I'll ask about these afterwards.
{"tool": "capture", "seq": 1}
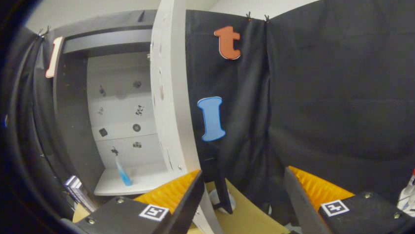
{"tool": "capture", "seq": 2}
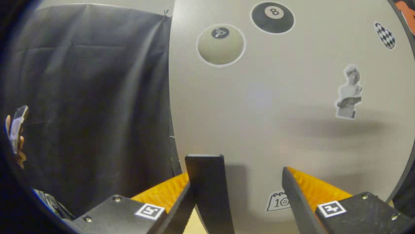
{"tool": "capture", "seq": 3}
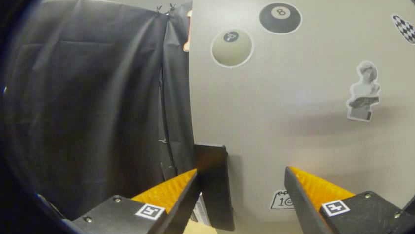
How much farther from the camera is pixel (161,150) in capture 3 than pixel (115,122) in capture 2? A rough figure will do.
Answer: 8 in.
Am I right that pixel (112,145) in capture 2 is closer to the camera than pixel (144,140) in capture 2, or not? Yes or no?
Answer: Yes.
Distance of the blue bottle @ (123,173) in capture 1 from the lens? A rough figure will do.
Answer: 21 in.
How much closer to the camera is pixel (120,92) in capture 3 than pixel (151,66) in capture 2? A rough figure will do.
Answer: 5 in.
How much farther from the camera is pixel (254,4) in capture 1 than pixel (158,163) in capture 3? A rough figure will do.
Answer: 10 in.
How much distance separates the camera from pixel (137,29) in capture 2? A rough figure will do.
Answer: 30 in.
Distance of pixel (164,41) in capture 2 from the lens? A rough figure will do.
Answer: 36 in.
